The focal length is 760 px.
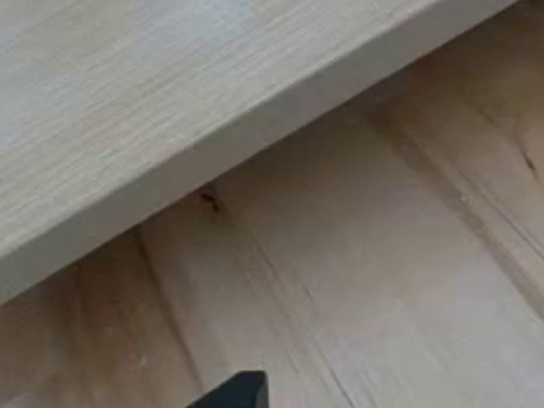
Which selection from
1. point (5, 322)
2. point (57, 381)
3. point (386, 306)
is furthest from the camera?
point (5, 322)

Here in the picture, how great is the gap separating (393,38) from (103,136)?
3.02 inches

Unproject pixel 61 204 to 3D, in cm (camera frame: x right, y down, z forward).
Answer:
(-5.0, 0.0, 18.8)

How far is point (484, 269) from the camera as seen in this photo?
18.3 centimetres

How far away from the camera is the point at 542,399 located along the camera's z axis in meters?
0.155

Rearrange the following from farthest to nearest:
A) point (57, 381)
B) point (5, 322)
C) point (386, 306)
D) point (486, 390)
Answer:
1. point (5, 322)
2. point (57, 381)
3. point (386, 306)
4. point (486, 390)

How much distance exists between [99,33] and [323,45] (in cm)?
7.7

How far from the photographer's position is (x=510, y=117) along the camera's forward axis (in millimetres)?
213

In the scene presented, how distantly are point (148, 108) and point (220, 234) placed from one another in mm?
45

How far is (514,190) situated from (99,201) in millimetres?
105

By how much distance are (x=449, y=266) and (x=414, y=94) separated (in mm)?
67

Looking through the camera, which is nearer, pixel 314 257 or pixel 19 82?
pixel 314 257

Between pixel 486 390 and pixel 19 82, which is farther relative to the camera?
pixel 19 82

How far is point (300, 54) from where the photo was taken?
191mm

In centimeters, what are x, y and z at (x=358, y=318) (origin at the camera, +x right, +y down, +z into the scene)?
(2.2, 2.9, 18.8)

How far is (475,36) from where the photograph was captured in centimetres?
24.0

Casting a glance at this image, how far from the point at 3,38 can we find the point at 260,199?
0.322ft

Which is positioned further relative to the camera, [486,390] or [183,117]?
[183,117]

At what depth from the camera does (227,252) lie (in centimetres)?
22.0

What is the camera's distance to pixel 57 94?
0.220 meters

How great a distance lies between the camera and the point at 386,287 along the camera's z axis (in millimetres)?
191

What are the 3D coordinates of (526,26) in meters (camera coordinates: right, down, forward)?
(0.080, -0.055, 0.234)

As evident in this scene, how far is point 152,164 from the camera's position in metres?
0.185
